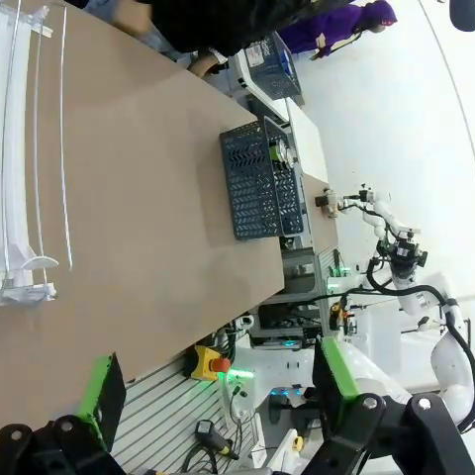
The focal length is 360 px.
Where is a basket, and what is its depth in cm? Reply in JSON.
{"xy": [262, 187], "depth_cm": 83.2}
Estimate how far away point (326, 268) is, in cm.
271.2
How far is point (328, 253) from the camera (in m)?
2.912
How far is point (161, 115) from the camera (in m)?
0.654
